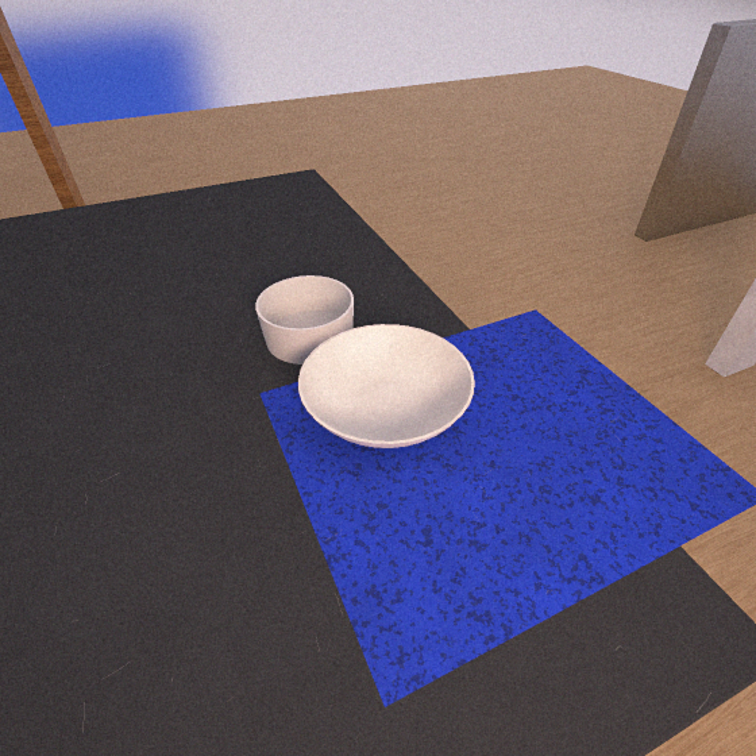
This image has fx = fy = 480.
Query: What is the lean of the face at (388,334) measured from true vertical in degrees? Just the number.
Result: 29
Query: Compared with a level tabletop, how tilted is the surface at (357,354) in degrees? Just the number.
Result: 47
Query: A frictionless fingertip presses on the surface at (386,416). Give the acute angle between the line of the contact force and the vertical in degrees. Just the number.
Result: 0
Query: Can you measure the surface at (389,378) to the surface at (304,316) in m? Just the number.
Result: 0.17
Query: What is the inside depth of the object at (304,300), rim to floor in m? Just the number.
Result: 0.05
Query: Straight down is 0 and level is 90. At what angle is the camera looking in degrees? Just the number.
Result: 48
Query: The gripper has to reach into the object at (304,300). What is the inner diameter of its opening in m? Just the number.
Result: 0.11
